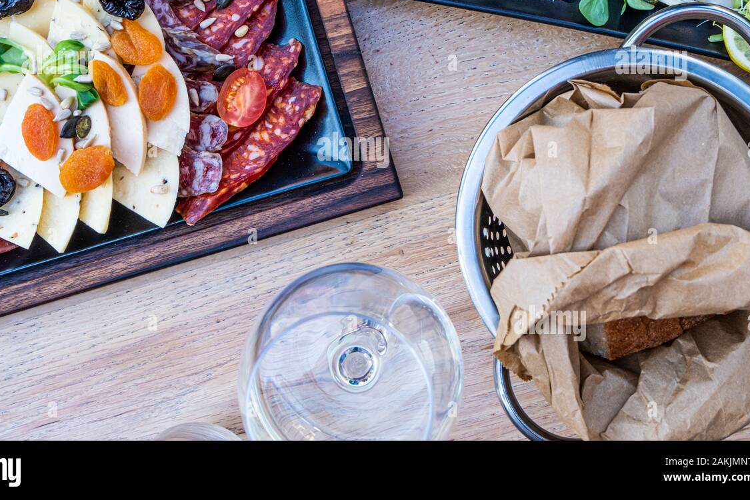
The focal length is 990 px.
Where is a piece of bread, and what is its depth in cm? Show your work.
Location: (634, 335)
Edges: (582, 345), (711, 317)
Size in pixels = sqrt((711 - 582)^2 + (345 - 317)^2) = 132 px
Physical size: about 5.5 cm
Distance = focal length * physical size / size in pixels = 990 * 5.5 / 132 = 41.2 cm
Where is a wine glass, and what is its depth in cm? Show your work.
Location: (352, 361)
Edges: (241, 369), (461, 352)
Size in pixels = sqrt((461 - 241)^2 + (369 - 352)^2) = 221 px
Physical size: about 10.0 cm
Distance = focal length * physical size / size in pixels = 990 * 10.0 / 221 = 44.8 cm
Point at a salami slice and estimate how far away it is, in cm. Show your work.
Location: (258, 148)
Edges: (189, 223), (315, 87)
Size in pixels = sqrt((315 - 189)^2 + (223 - 87)^2) = 185 px
Physical size: about 9.0 cm
Distance = focal length * physical size / size in pixels = 990 * 9.0 / 185 = 48.2 cm
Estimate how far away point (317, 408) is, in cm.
45.8
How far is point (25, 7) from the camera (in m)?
0.476
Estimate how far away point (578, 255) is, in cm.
38.7
